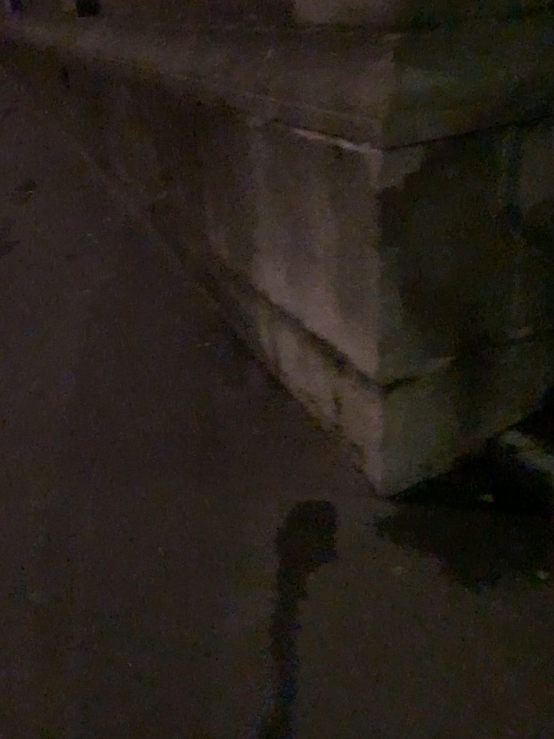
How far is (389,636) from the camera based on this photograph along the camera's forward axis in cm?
146

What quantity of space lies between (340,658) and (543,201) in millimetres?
1064

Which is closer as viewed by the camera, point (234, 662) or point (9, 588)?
point (234, 662)

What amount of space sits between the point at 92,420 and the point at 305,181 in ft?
3.31

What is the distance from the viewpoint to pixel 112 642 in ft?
4.93

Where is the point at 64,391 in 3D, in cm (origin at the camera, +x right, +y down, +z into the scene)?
(-71, 7, 228)

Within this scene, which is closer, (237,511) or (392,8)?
(392,8)

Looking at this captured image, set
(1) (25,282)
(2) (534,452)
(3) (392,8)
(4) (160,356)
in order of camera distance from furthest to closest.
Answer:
1. (1) (25,282)
2. (4) (160,356)
3. (2) (534,452)
4. (3) (392,8)

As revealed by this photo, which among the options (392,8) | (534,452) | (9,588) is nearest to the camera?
(392,8)

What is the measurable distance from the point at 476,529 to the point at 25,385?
1.53m

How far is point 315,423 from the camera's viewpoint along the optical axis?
2.01m

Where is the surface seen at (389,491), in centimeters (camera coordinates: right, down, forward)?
(29, 31, 176)

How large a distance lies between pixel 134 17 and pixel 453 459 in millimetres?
2383

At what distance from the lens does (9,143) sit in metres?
4.81

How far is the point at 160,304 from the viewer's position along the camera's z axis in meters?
2.70

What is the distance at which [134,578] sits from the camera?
5.37ft

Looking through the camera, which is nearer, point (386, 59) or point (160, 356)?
point (386, 59)

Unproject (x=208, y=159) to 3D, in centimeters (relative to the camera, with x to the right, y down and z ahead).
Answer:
(-23, -70, 224)

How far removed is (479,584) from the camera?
1.55 metres

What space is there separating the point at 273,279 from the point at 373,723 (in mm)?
1176

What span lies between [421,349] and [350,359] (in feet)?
0.65

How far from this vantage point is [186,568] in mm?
1648

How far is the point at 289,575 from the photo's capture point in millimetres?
1610
